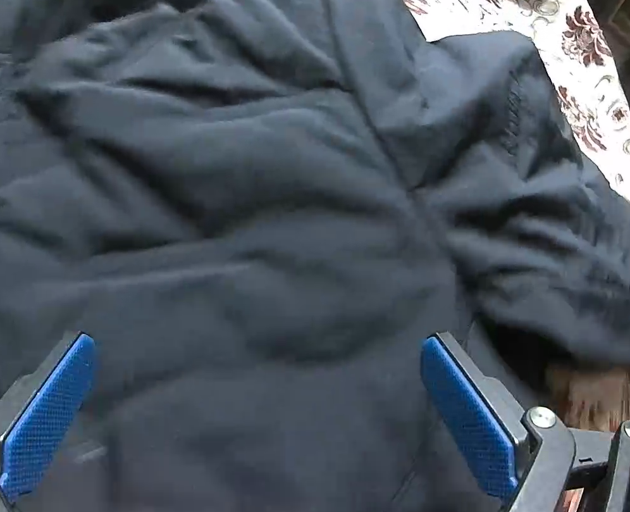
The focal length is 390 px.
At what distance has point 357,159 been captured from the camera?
0.154m

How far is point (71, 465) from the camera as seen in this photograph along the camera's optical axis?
0.101 metres

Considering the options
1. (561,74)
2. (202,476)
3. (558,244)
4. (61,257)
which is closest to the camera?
(202,476)

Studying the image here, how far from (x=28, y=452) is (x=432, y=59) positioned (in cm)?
22.6

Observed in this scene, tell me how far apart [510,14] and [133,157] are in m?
0.842

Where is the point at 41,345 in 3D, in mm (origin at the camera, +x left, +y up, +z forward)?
(100, -36, 116)

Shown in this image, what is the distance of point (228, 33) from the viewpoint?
17.6 cm

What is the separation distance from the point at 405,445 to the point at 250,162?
0.399ft

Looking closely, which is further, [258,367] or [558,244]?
[558,244]

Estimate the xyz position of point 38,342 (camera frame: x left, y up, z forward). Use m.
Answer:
(0.101, -0.035, 0.116)

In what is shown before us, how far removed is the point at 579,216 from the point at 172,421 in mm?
203

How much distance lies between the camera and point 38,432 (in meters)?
0.065

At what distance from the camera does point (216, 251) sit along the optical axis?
14.2cm

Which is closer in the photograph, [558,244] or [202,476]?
[202,476]

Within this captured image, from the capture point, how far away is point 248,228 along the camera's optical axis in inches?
5.69

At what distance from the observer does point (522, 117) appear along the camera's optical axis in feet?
0.548

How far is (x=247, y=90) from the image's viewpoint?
6.44 inches

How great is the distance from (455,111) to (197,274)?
127 mm

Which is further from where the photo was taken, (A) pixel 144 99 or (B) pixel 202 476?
(A) pixel 144 99

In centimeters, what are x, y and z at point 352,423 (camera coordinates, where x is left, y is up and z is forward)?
(-1.4, -5.7, 12.3)

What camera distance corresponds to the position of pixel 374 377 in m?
0.130

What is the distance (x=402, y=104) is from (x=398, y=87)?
0.013 meters

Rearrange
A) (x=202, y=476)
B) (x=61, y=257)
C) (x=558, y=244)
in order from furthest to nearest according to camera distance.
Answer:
(x=558, y=244), (x=61, y=257), (x=202, y=476)
